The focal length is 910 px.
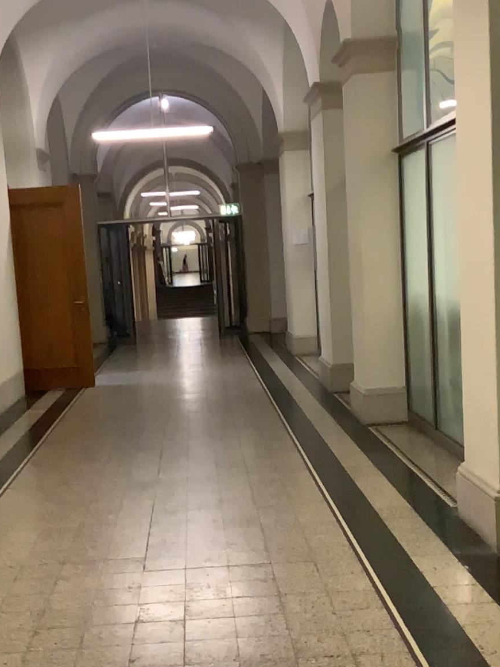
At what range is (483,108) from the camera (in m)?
4.24

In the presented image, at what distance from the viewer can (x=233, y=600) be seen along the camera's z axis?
12.5 feet

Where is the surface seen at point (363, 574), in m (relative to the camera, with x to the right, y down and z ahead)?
(0.49, 1.06, 4.03)

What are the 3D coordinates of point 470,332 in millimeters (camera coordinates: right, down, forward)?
(1066, -1, 4523)

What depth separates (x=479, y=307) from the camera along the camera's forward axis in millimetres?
4414

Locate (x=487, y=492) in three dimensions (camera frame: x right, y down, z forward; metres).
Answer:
(1.10, 0.74, 4.31)

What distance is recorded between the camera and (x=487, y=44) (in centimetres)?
419

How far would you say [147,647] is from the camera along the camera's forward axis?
3360 mm

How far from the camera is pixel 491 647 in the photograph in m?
3.25

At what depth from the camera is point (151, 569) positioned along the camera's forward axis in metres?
4.20

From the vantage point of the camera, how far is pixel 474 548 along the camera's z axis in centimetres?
439

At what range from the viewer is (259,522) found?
15.9ft
